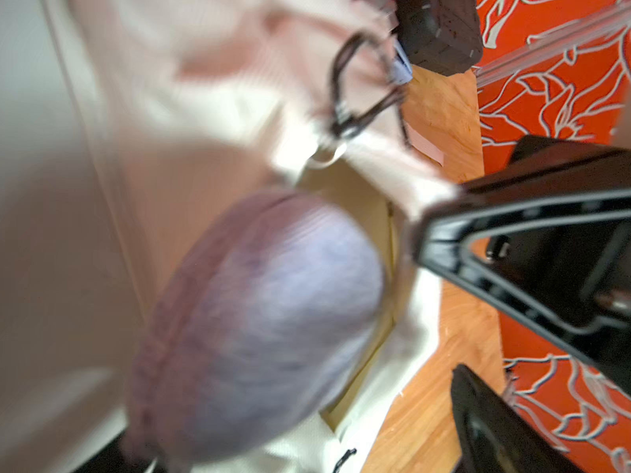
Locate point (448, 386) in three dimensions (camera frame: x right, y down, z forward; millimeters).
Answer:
(207, 215, 409)

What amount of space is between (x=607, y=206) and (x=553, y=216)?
16 millimetres

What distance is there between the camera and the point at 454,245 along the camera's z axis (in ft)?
0.254

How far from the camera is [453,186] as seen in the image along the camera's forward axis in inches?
3.14

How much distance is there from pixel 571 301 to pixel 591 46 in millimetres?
803

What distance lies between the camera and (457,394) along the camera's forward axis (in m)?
0.092

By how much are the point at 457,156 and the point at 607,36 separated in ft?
1.397

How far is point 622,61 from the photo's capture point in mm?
509

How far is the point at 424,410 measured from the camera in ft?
1.169

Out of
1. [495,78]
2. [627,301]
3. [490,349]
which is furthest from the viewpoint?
[495,78]

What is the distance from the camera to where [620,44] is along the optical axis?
510 millimetres

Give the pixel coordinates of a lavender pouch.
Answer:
[262, 320]

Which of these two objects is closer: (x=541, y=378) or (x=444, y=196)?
(x=444, y=196)

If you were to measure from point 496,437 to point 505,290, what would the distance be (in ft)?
0.128

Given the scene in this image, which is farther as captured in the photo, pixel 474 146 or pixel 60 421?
pixel 474 146

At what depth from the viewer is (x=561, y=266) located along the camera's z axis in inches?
3.59

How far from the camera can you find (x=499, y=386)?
1.874 feet

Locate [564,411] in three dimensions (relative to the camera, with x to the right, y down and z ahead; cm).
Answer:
(57.1, 37.4, 59.5)
